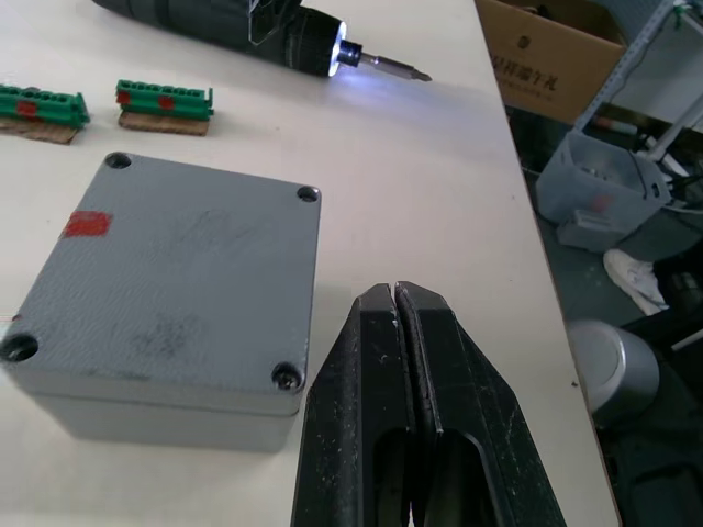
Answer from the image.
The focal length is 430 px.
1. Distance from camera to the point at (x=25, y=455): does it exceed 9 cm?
Yes.
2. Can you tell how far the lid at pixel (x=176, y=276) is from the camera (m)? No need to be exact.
0.12
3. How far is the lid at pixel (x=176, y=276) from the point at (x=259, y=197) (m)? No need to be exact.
0.04
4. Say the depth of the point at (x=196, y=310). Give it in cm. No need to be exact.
12
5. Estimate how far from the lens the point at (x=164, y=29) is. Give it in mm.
297
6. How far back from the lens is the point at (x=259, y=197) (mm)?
146
